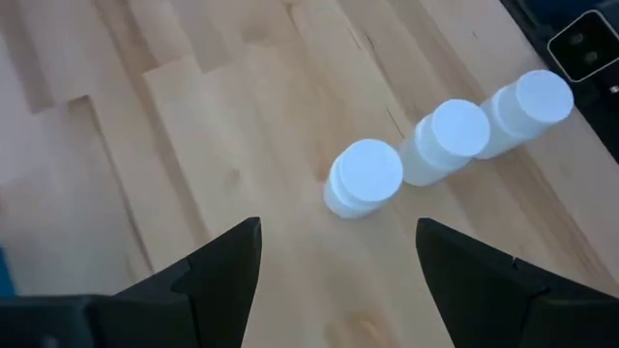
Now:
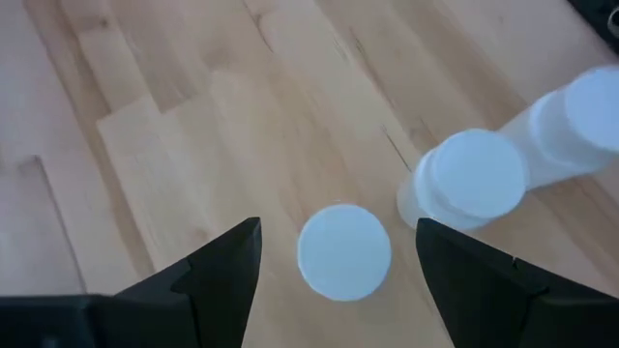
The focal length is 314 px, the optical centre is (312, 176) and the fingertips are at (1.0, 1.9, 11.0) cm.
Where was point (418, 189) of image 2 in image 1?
[417, 142]
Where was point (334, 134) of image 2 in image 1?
[346, 105]
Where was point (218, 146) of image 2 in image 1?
[251, 105]
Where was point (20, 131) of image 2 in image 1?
[70, 73]
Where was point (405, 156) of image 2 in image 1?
[401, 127]
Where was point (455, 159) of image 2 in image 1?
[446, 118]
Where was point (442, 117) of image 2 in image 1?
[428, 100]
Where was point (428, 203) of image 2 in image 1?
[425, 150]
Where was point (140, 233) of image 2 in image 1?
[183, 172]
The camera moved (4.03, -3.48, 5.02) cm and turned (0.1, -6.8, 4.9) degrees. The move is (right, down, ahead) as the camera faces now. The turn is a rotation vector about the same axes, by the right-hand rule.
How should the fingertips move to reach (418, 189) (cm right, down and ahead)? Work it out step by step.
Match in image 1: (417, 142)
Lens distortion: small
Without the rotation = (417, 142) rotated by (-0.1, 6.8, -4.9) degrees = (457, 130)
Disparity in y = 130 - 189 = -59 px
Pixels from centre = 130 - 176 = -46 px
Depth = (focal length · move down - pixels from centre · move ahead) / disparity = (314 · (-3.48) - (-46) · 5.02) / (-59) = (-1092.72 - (-230.92)) / (-59) = -861.8 / (-59) = 14.6 cm
Right of the camera = (x - centre x) · depth / focal length = (418 - 312) · 14.6 / 314 = 4.9 cm
Down from the camera = (y - centre y) · depth / focal length = (189 - 176) · 14.6 / 314 = 0.6 cm
From the fingertips = (right, down, depth) - fingertips = (4.9, 0.6, 14.6) - (1.0, 1.9, 11.0) = (3.9, -1.3, 3.6) cm
Would the fingertips close on that exact spot? no
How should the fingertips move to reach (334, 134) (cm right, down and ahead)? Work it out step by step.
Match in image 1: (346, 105)
Lens distortion: small
Without the rotation = (346, 105) rotated by (-0.1, 6.8, -4.9) degrees = (378, 100)
Disparity in x = 378 - 334 = 44 px
Pixels from centre = 378 - 312 = 66 px
Depth = (focal length · move right - pixels from centre · move ahead) / disparity = (314 · 4.03 - 66 · 5.02) / 44 = (1265.42 - 331.32) / 44 = 934.1 / 44 = 21.2 cm
Right of the camera = (x - centre x) · depth / focal length = (334 - 312) · 21.2 / 314 = 1.5 cm
Down from the camera = (y - centre y) · depth / focal length = (134 - 176) · 21.2 / 314 = -2.8 cm
From the fingertips = (right, down, depth) - fingertips = (1.5, -2.8, 21.2) - (1.0, 1.9, 11.0) = (0.5, -4.7, 10.2) cm
Would the fingertips close on that exact spot? no
